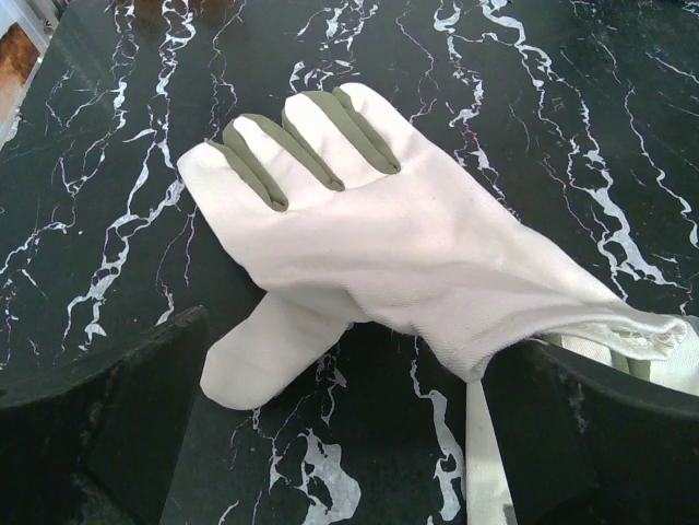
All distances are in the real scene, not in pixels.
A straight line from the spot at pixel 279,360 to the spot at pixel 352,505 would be seven centimetres long.
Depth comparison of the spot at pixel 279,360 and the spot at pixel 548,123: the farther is the spot at pixel 548,123.
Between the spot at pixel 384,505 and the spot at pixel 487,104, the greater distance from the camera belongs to the spot at pixel 487,104.
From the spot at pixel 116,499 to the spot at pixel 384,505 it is twelve centimetres.
